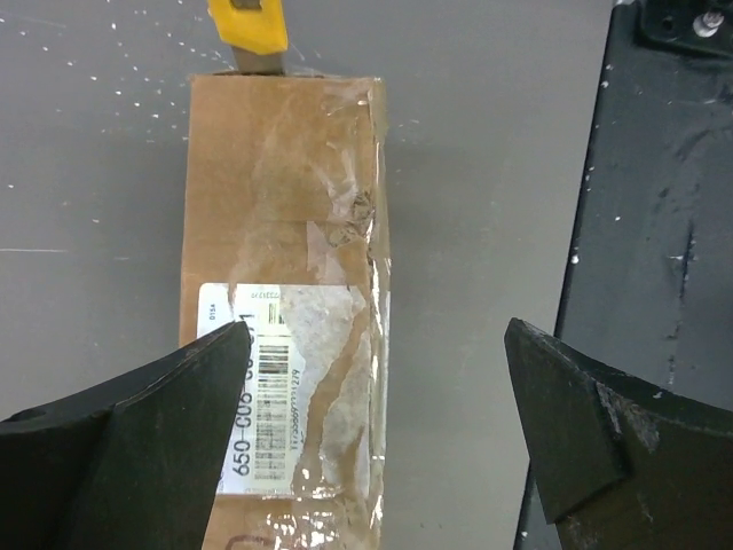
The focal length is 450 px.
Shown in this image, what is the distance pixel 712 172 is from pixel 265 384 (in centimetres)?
26.3

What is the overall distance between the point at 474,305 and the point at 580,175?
94 millimetres

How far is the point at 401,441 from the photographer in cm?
23.3

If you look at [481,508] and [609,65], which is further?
[609,65]

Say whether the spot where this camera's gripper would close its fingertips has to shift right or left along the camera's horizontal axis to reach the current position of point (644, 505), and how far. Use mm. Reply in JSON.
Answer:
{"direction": "right", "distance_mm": 43}

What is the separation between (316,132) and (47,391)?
0.193 metres

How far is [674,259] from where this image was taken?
24.3cm

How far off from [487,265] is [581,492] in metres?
0.158

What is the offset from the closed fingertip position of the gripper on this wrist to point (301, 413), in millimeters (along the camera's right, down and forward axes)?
(-26, 29, 9)

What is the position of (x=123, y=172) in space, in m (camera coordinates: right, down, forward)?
(-0.133, -0.055, 0.236)

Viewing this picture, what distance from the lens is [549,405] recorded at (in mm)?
111

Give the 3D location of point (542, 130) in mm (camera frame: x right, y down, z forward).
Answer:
(95, -81, 249)

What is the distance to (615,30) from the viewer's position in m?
0.255

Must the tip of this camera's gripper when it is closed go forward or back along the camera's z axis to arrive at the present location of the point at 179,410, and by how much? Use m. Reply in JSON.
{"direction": "back", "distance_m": 0.049}

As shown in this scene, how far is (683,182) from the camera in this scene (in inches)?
9.72

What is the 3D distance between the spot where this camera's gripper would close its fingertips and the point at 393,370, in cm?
9.2

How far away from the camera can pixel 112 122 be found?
0.238 meters

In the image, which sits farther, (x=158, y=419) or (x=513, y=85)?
(x=513, y=85)

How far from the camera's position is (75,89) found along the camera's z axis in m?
0.239

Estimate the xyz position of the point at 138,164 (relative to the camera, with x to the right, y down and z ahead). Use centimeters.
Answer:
(-12.5, -5.9, 23.7)

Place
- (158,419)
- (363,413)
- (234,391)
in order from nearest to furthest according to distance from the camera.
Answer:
(158,419)
(234,391)
(363,413)

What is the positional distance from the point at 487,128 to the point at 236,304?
6.65 inches

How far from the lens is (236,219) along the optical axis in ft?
0.537

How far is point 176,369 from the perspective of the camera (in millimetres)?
101

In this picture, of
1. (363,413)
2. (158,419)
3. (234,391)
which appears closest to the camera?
(158,419)

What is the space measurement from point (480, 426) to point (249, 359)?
0.448ft

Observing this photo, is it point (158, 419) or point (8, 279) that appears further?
point (8, 279)
